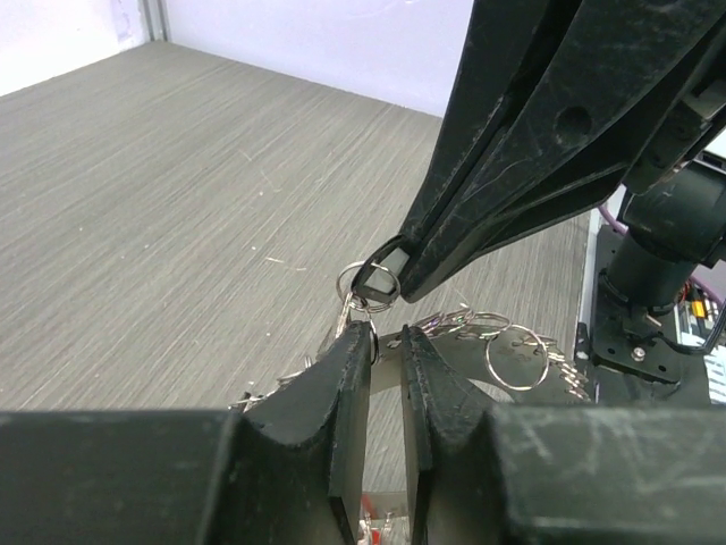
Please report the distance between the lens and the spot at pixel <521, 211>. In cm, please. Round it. Around 16 centimetres.
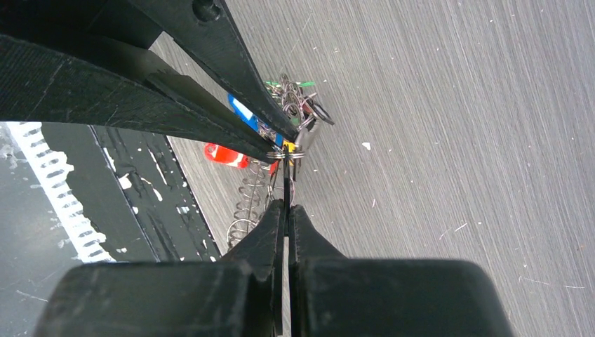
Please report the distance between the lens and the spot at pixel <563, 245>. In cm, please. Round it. Around 38 centimetres.
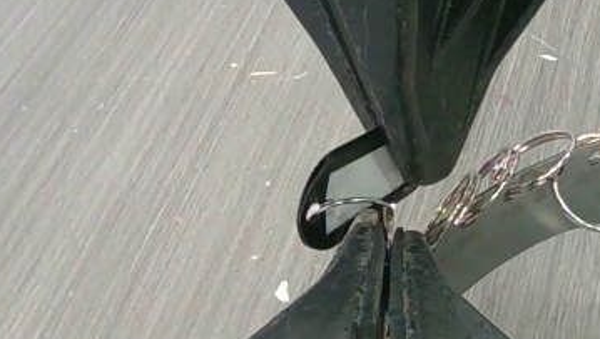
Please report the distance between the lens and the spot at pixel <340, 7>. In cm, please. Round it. Around 11 centimetres.
